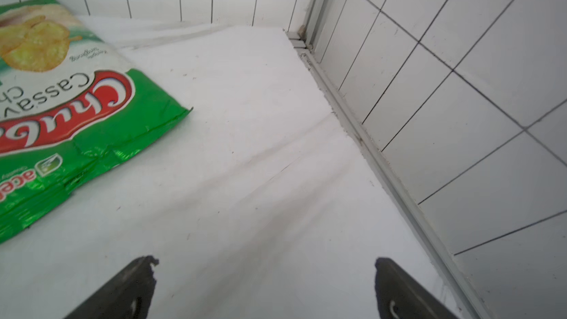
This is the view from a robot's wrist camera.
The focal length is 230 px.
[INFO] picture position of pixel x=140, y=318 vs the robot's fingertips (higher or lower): lower
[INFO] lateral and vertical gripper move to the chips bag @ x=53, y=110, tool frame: left by 18.8 centimetres, up by 2.1 centimetres
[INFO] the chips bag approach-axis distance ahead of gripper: 12.6 centimetres
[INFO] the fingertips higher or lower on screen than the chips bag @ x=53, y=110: lower
